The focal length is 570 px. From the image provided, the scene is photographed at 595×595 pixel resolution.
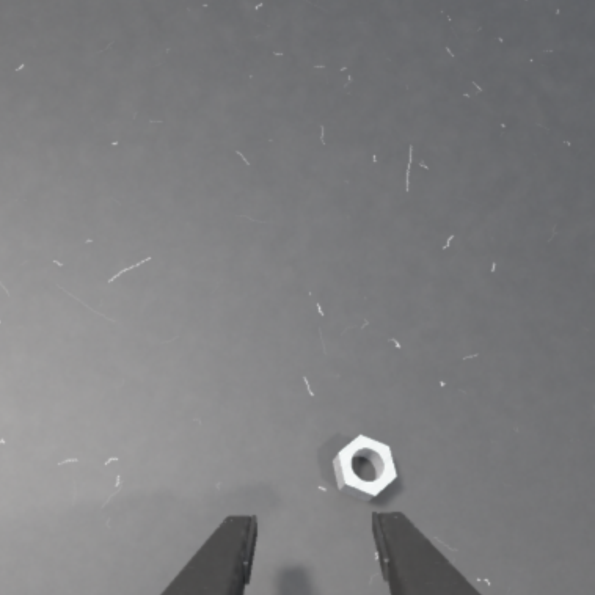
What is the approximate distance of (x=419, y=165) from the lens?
25.9 cm

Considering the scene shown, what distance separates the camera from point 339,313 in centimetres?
20.8

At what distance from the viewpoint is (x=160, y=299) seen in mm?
198

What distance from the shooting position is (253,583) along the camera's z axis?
0.506ft

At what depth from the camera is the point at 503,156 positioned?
0.896ft

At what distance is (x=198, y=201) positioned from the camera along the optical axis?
22.5cm

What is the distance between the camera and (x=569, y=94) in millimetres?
310

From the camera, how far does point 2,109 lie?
233 millimetres

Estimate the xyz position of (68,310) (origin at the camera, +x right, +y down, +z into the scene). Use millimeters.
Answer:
(-76, 4, 190)

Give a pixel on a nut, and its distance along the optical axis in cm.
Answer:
[377, 460], 17.5 cm
